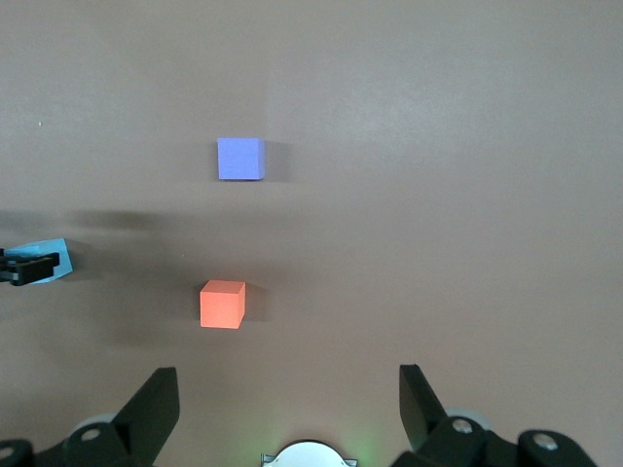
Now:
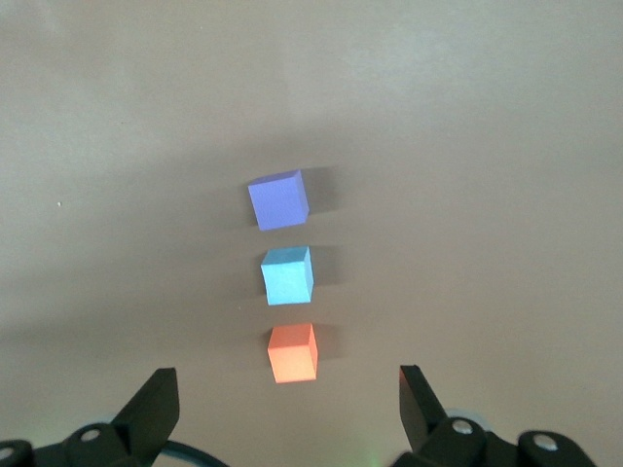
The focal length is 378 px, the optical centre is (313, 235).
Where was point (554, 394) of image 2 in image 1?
[443, 388]
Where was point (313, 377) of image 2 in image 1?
[236, 326]
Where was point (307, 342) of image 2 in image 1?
[237, 293]
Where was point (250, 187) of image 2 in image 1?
[219, 139]
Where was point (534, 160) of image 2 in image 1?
[451, 173]
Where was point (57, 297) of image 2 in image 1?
[8, 212]
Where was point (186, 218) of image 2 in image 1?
[155, 162]
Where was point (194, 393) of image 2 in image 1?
[117, 335]
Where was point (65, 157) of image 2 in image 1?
[59, 83]
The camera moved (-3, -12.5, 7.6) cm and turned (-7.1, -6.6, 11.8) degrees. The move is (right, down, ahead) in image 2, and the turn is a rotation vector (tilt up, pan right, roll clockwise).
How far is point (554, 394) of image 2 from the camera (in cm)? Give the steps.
Same point in image 1: (443, 388)
Lens distortion: small
Without the rotation = (443, 388) rotated by (7.1, 6.6, -11.8) degrees = (512, 308)
Parallax in y = 308 - 394 = -86 px
Pixels from centre = 308 - 235 = 73 px
Depth = (focal length * move down - pixels from centre * move ahead) / parallax = (378 * (-12.5) - 73 * 7.6) / (-86) = (-4725 - 554.8) / (-86) = -5279.8 / (-86) = 61.4 cm
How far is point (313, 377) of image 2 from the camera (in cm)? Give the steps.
Same point in image 1: (236, 326)
Lens distortion: small
Without the rotation = (236, 326) rotated by (7.1, 6.6, -11.8) degrees = (296, 286)
Parallax in y = 286 - 377 = -91 px
Pixels from centre = 286 - 235 = 51 px
Depth = (focal length * move down - pixels from centre * move ahead) / parallax = (378 * (-12.5) - 51 * 7.6) / (-91) = (-4725 - 387.6) / (-91) = -5112.6 / (-91) = 56.2 cm
